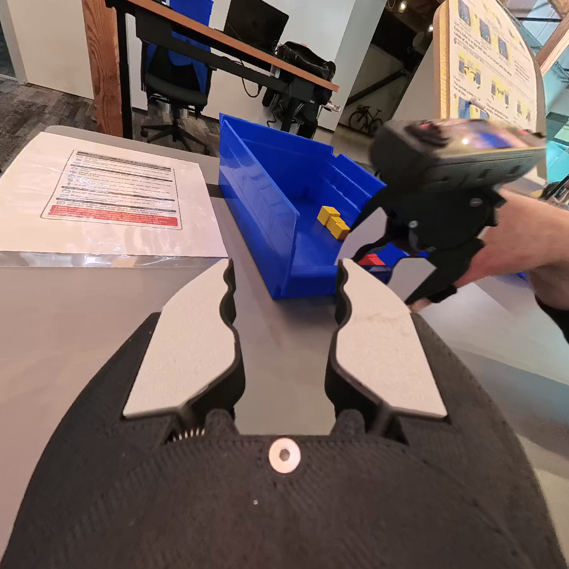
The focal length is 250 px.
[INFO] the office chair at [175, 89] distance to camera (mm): 2169
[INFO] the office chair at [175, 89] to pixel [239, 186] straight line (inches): 102.2
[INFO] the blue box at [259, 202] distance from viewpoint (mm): 259
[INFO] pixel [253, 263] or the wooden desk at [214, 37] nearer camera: pixel [253, 263]
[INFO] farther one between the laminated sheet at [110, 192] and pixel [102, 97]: pixel [102, 97]
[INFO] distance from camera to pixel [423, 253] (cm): 30.5
